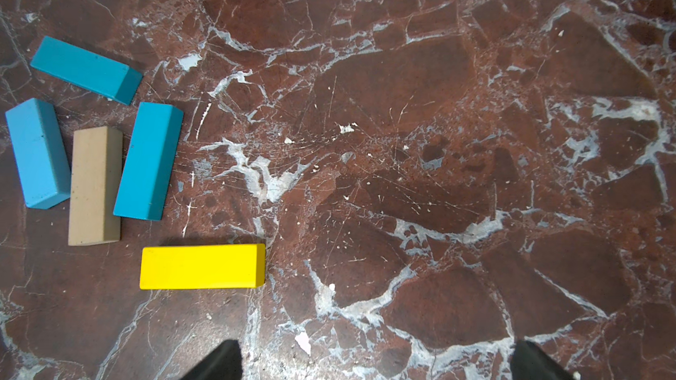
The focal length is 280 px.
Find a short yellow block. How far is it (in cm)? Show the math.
Position in the image: (227, 265)
Edges: (141, 268), (264, 265)
Apparent span = √((264 - 141)² + (268 - 265)²) = 123 px
True span ≈ 9.5 cm
Distance = focal length · true span / apparent span = 280 · 9.5 / 123 = 21.6 cm
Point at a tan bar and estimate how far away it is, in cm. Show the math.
Position in the image: (94, 227)
Edges: (94, 244), (97, 127)
Apparent span = √((97 - 94)² + (244 - 127)²) = 117 px
True span ≈ 9.1 cm
Distance = focal length · true span / apparent span = 280 · 9.1 / 117 = 21.8 cm
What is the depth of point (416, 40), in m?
0.244
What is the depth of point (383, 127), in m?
0.235
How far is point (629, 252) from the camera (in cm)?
20.9
